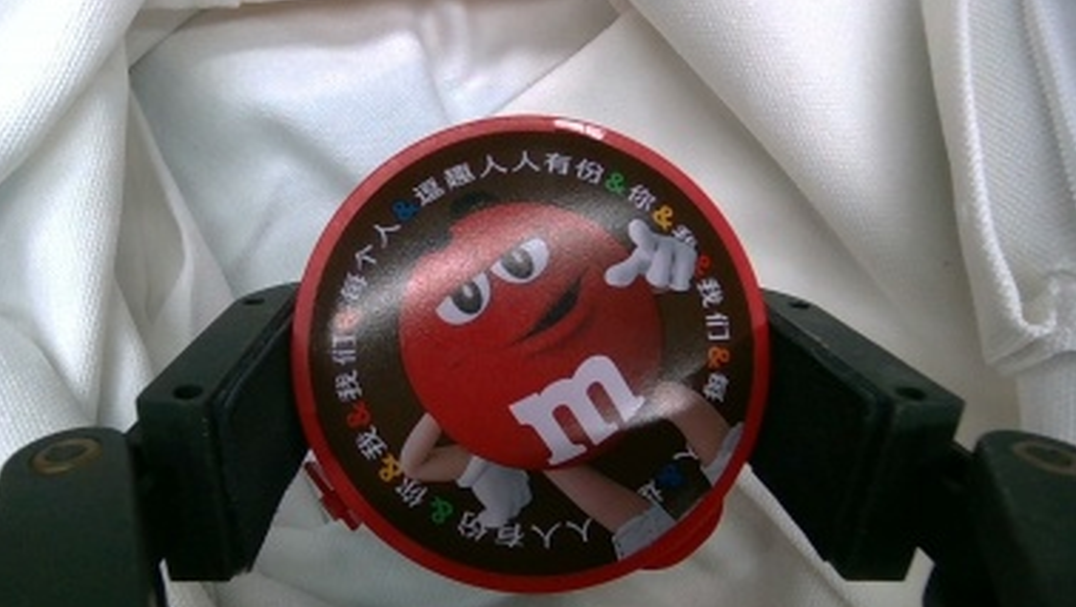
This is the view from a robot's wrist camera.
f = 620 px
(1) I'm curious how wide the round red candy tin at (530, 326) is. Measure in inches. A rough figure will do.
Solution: Looks like 2 inches.
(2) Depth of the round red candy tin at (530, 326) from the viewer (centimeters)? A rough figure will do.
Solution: Around 8 centimeters.
